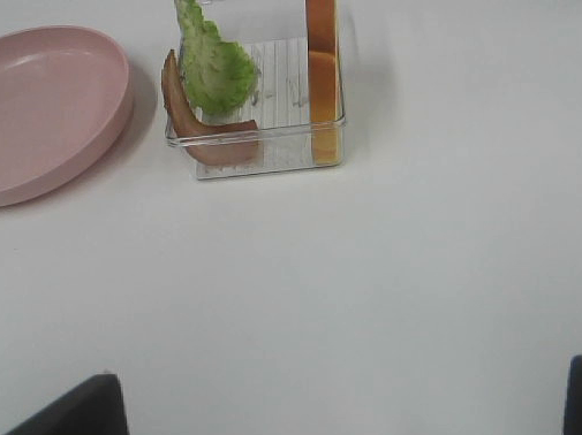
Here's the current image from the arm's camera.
- Move the jaws to point at the lettuce at (216, 69): how far each way? Measure in mm.
- Left 92 mm / up 45 mm
- Is the lettuce at (216, 69) still farther away than 210 mm along the line the tool tip is pointing? Reply YES or NO.
- YES
